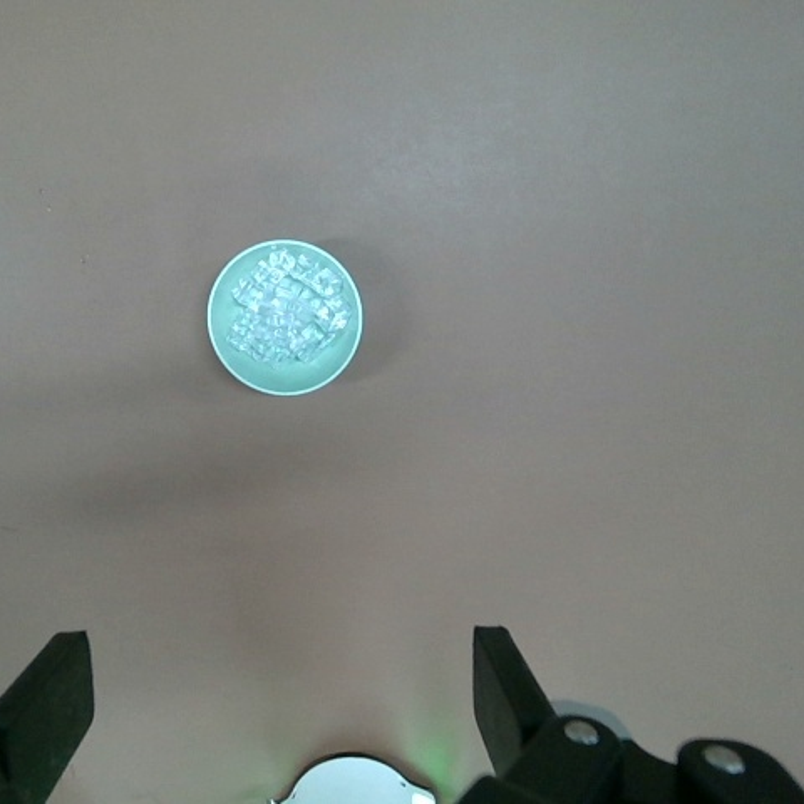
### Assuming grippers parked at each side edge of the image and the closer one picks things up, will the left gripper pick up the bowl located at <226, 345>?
yes

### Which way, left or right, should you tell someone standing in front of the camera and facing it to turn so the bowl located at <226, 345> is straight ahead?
right

